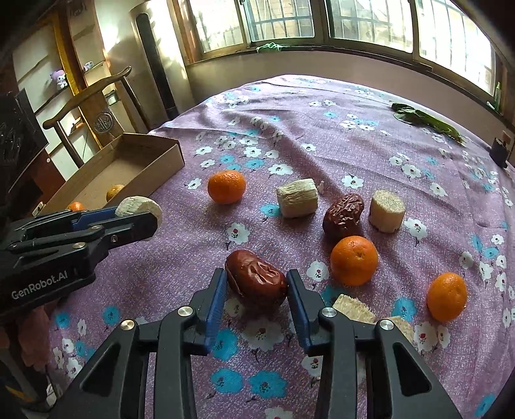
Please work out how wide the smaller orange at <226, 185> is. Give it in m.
0.036 meters
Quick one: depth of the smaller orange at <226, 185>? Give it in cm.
17.4 centimeters
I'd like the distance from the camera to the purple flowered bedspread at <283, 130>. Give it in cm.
24.6 centimeters
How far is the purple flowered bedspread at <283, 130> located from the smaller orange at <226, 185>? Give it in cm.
13.3 centimeters
